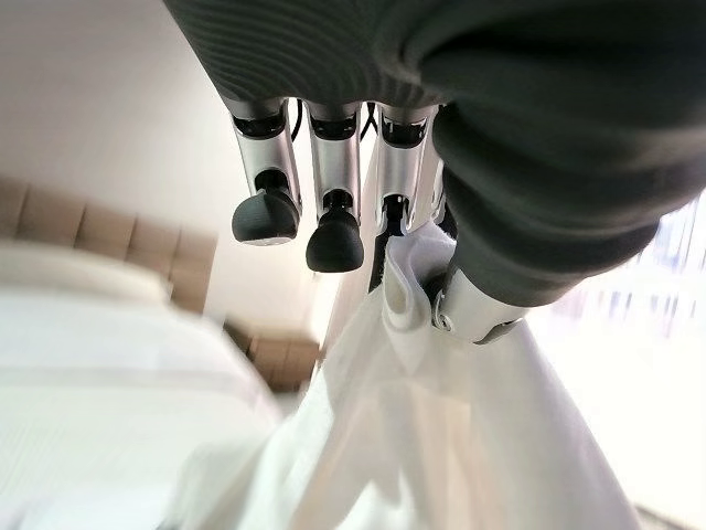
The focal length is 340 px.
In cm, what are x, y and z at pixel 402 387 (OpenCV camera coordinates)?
(1.2, 3.3, 10.8)

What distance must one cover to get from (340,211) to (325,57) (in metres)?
0.076

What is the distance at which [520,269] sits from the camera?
72mm

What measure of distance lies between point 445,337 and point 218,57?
0.095 meters

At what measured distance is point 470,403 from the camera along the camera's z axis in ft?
0.336

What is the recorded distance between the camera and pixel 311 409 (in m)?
0.121

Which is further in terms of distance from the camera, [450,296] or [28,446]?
[28,446]

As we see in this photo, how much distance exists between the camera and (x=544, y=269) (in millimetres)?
69

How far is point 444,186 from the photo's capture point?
0.082 meters

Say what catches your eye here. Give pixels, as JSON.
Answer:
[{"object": "white cloth", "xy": [441, 420]}]

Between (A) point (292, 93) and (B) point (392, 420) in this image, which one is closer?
(A) point (292, 93)

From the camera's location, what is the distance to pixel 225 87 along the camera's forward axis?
0.253ft

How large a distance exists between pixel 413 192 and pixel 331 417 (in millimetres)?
87

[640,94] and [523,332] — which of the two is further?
[523,332]

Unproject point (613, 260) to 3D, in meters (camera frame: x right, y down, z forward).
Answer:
(0.049, -0.005, 0.067)

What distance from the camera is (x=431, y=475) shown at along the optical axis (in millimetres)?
104

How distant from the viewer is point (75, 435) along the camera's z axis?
0.463 m
